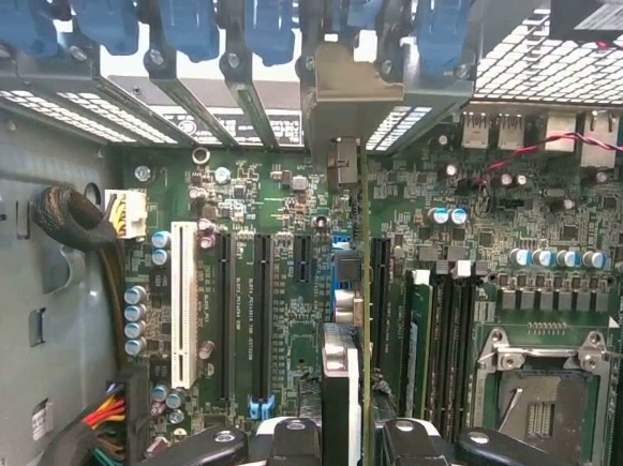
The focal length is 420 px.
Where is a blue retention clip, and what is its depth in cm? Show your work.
Pixel: (189, 27)
Edges: (164, 33), (216, 24)
Span in pixels = sqrt((216 - 164)**2 + (33 - 24)**2) = 53 px
Physical span ~ 1.2 cm
Depth = focal length * physical span / span in pixels = 420 * 1.2 / 53 = 9.5 cm
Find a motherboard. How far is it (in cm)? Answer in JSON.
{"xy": [269, 214], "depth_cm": 22.4}
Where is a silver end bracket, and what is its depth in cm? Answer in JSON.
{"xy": [349, 101], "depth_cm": 11.4}
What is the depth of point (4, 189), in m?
0.15
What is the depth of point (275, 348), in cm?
23.0
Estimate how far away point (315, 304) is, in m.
0.23
